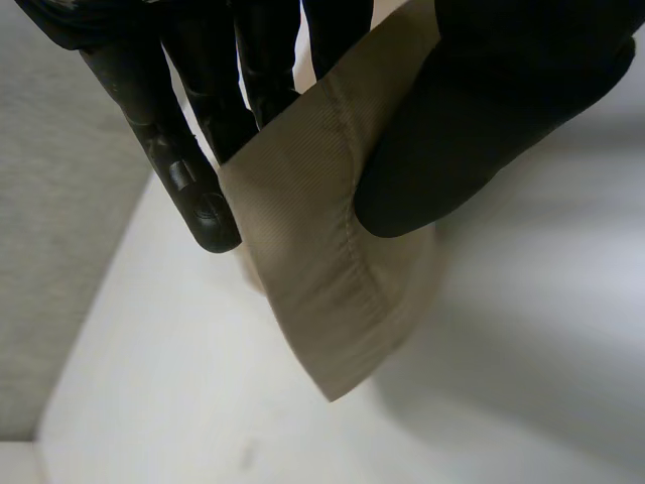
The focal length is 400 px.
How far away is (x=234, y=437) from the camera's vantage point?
0.372m

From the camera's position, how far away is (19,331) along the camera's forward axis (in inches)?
27.40

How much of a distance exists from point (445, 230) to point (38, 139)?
2.352ft

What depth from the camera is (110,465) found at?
51.5 centimetres

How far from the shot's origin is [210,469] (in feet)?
1.239

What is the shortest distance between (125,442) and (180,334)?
15.8 cm

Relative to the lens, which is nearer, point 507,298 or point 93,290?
point 507,298

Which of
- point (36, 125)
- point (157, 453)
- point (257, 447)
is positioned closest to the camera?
point (257, 447)

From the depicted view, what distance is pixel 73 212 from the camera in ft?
2.378

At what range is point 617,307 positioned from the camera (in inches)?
8.32

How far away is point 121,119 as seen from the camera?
75.5 centimetres

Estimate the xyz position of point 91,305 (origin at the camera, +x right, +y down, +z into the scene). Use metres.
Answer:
(-0.454, 0.117, 0.767)

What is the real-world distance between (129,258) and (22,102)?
30.8 centimetres

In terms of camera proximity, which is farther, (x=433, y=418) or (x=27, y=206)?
(x=27, y=206)

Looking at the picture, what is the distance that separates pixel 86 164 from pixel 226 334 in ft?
1.649

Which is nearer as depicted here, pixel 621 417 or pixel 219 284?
pixel 621 417

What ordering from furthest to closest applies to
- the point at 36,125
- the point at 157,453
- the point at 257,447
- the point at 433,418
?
the point at 36,125
the point at 157,453
the point at 257,447
the point at 433,418

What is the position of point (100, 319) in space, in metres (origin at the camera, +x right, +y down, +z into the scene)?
(-0.409, 0.135, 0.720)

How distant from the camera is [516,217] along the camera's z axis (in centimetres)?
26.4

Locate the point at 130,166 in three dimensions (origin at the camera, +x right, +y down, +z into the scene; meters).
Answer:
(-0.382, -0.156, 0.780)

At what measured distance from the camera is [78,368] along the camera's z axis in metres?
0.706

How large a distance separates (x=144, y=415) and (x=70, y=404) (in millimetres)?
277

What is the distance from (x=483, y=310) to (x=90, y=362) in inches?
26.93
